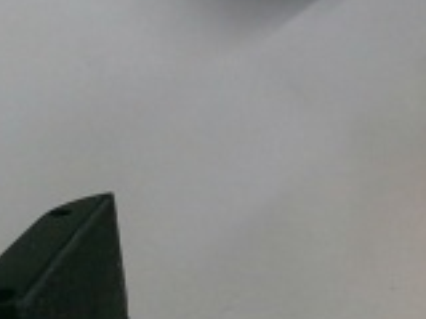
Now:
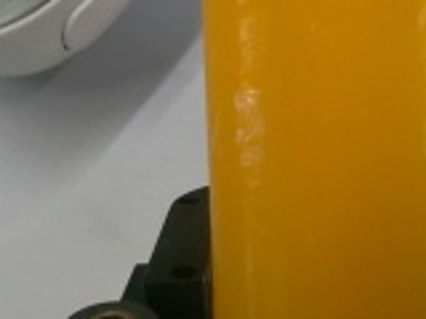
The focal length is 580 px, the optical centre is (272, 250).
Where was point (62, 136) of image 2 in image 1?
[256, 11]
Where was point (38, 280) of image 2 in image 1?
[223, 109]
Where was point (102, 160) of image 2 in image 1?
[287, 32]
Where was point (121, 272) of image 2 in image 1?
[294, 113]
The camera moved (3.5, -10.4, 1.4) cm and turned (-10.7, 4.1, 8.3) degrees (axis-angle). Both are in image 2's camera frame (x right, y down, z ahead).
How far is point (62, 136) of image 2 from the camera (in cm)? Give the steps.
Same point in image 1: (256, 11)
Lens distortion: small
With the camera's turn undone = (256, 11) rotated by (10.7, -4.1, -8.3) degrees = (164, -121)
Disparity in y = -121 − 136 = -257 px
Pixels from centre = -121 − 250 = -371 px
Depth = (focal length × move down − pixels from centre × move ahead) / disparity = (580 × (-10.4) − (-371) × 1.4) / (-257) = (-6032 − (-519.4)) / (-257) = -5512.6 / (-257) = 21.4 cm
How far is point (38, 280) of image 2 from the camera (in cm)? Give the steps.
Same point in image 1: (223, 109)
Lens distortion: small
With the camera's turn undone = (223, 109) rotated by (10.7, -4.1, -8.3) degrees = (147, -2)
Disparity in y = -2 − 280 = -282 px
Pixels from centre = -2 − 250 = -252 px
Depth = (focal length × move down − pixels from centre × move ahead) / disparity = (580 × (-10.4) − (-252) × 1.4) / (-282) = (-6032 − (-352.8)) / (-282) = -5679.2 / (-282) = 20.1 cm
